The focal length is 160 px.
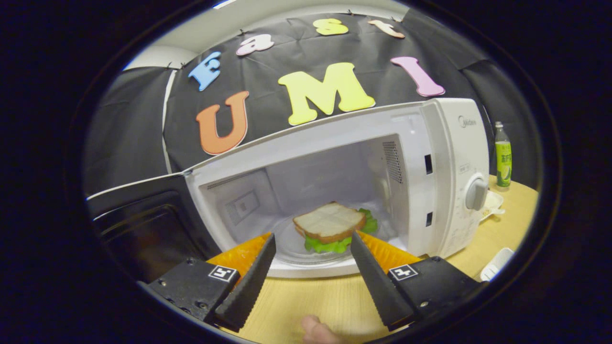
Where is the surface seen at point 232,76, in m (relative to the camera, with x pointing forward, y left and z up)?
(0.536, 0.378, 0.563)

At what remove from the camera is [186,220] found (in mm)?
169

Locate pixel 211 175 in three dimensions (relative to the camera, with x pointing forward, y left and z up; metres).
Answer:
(0.163, 0.119, 0.000)

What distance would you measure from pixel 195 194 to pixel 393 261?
0.786 ft

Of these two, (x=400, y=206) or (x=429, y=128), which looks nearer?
(x=429, y=128)

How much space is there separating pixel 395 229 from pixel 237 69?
0.927 m

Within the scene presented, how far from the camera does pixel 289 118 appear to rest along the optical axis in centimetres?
54.9

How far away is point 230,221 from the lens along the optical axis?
0.244m

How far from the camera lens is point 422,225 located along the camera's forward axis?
0.496 feet

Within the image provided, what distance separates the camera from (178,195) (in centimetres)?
16.1

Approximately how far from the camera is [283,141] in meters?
0.145

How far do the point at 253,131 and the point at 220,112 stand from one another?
0.224 meters

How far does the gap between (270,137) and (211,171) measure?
0.300ft

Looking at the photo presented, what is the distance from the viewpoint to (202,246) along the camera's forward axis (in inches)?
7.03

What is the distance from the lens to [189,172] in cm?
16.9

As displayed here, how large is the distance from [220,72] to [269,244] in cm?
91.1

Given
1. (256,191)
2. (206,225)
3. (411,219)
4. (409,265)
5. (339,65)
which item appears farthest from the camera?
(339,65)

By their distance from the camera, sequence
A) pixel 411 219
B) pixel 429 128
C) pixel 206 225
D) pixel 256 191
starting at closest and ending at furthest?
pixel 429 128
pixel 411 219
pixel 206 225
pixel 256 191

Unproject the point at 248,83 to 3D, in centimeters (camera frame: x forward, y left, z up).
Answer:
(54.3, 27.0, 48.0)

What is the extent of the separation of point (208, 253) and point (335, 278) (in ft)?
0.739

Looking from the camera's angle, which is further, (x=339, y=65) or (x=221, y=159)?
(x=339, y=65)

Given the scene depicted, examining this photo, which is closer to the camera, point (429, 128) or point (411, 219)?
point (429, 128)

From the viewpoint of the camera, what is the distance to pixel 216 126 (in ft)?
1.868
